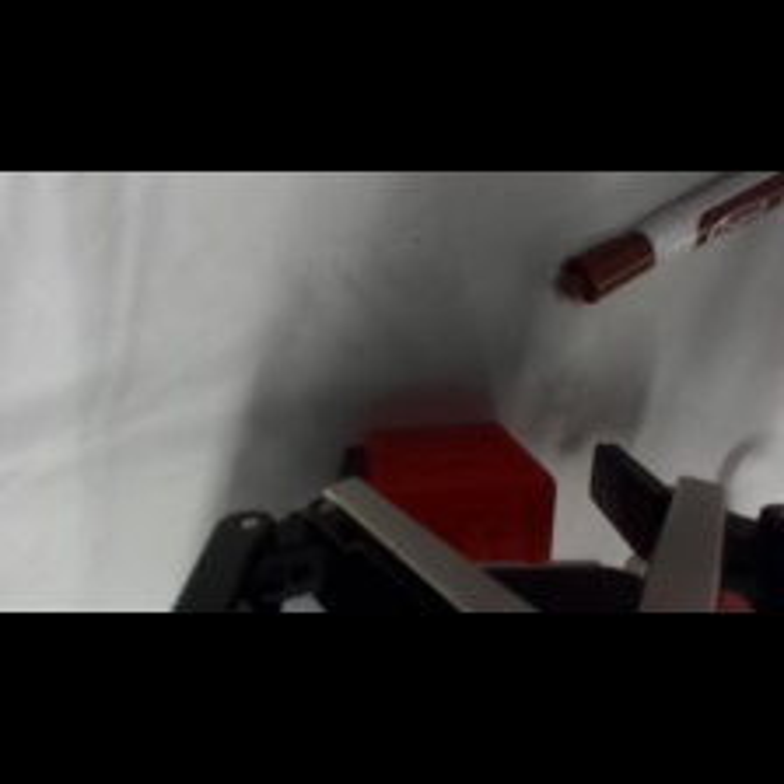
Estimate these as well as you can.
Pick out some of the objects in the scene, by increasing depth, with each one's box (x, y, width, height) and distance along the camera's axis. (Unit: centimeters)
- red cube: [368, 424, 188, 140], 12.4 cm
- whiteboard marker: [560, 172, 224, 132], 14.6 cm

